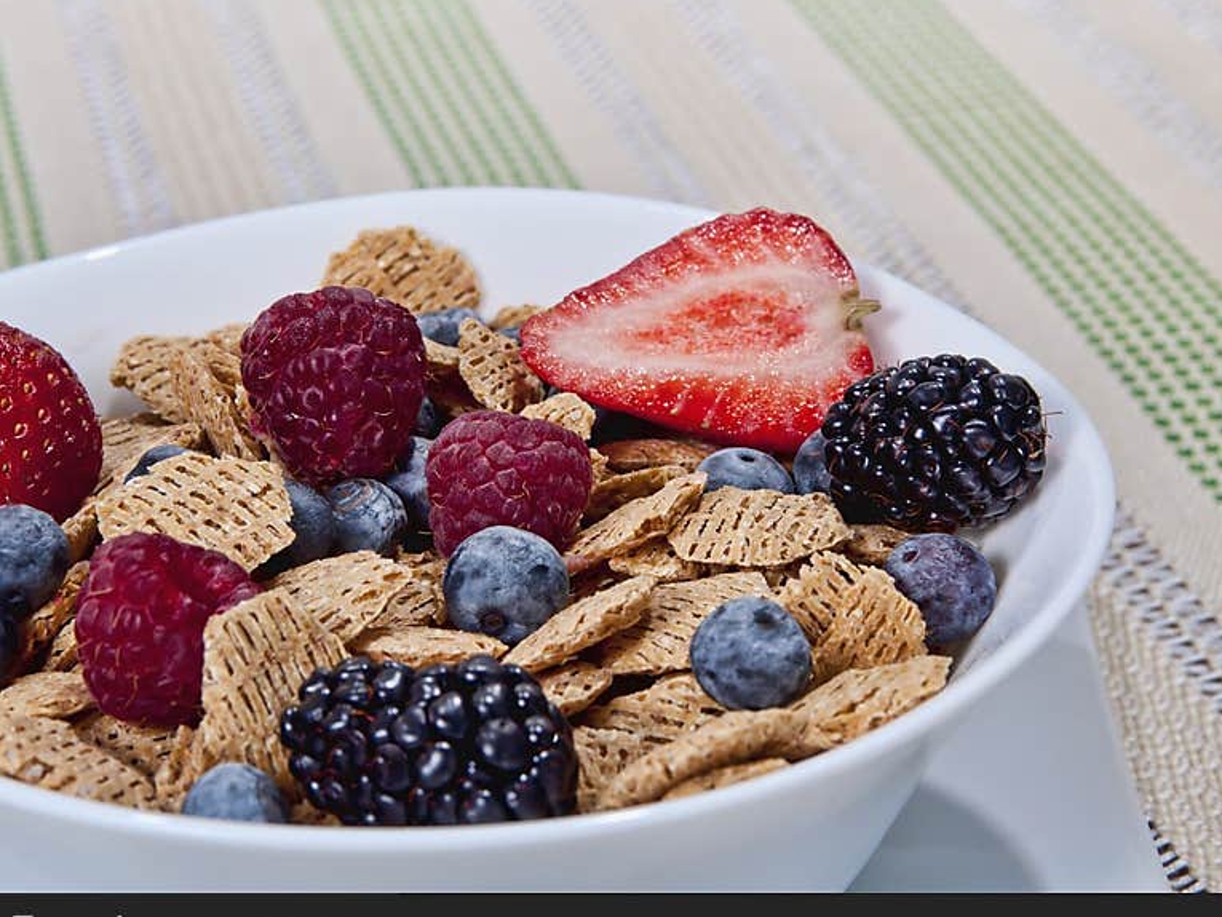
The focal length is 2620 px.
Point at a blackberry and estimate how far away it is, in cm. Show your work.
Position in the image: (428, 743)
Opposite edges: (281, 734), (572, 753)
Apparent span = √((572 − 281)² + (753 − 734)²) = 292 px
Physical span ≈ 2.9 cm
Distance from the camera = focal length × physical span ÷ apparent span = 2620 × 2.9 ÷ 292 = 26.0 cm
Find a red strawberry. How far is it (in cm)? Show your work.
Position in the image: (716, 331)
Opposite edges: (524, 353), (876, 305)
Apparent span = √((876 − 524)² + (353 − 305)²) = 355 px
Physical span ≈ 4.6 cm
Distance from the camera = focal length × physical span ÷ apparent span = 2620 × 4.6 ÷ 355 = 33.9 cm
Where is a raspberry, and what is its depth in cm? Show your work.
Position in the image: (152, 625)
Opposite edges: (125, 721), (176, 540)
Apparent span = √((176 − 125)² + (721 − 540)²) = 188 px
Physical span ≈ 2.0 cm
Distance from the camera = focal length × physical span ÷ apparent span = 2620 × 2.0 ÷ 188 = 27.9 cm
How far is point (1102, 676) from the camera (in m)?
0.354
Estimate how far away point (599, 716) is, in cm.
28.3
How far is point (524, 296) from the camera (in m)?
0.375
